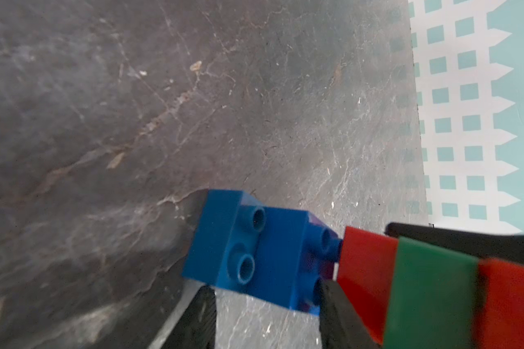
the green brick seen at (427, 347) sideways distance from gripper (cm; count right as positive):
4.7
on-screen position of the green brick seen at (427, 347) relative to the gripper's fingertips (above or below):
below
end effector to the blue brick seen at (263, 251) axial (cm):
1.3
